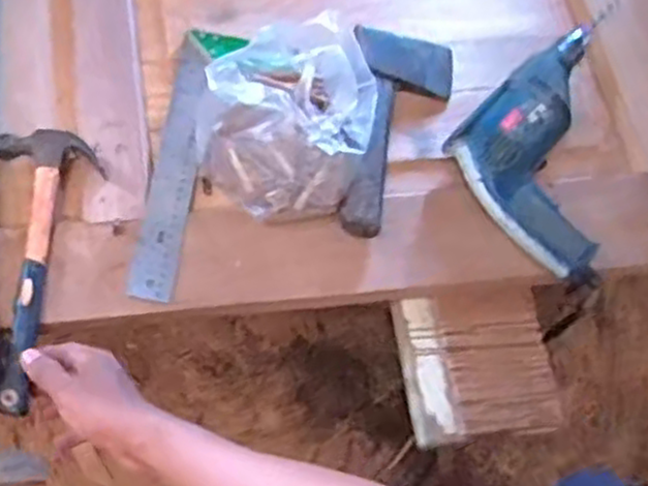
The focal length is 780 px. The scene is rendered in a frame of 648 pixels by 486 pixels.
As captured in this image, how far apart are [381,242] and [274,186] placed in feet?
0.386

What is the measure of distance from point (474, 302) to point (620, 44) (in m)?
0.348

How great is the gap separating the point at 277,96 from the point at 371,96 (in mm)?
112

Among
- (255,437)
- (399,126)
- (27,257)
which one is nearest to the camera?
(27,257)

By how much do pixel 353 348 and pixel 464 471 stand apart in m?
0.320

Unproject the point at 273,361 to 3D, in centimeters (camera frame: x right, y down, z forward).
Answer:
(-10.6, 23.7, 157.1)

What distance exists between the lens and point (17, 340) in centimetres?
65.7

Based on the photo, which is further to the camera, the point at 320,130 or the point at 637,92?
the point at 637,92

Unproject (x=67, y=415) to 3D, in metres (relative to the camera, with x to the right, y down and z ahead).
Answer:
(-0.196, 0.131, 0.576)

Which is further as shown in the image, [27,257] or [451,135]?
[451,135]

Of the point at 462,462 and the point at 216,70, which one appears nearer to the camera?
the point at 216,70

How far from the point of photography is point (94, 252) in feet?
2.357

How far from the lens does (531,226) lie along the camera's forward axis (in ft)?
2.563

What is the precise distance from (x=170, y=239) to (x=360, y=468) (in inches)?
37.72

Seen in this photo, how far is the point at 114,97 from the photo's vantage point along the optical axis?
2.630 ft

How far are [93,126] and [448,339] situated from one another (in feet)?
1.370

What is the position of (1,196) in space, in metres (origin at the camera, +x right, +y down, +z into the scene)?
(-0.323, -0.046, 0.749)

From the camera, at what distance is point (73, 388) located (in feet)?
1.859

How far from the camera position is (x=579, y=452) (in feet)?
5.395

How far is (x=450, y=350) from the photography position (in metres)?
0.798

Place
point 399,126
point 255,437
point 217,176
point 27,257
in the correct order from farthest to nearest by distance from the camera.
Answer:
point 255,437 > point 399,126 > point 217,176 > point 27,257

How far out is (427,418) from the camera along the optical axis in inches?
30.32

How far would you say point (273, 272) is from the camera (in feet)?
2.446
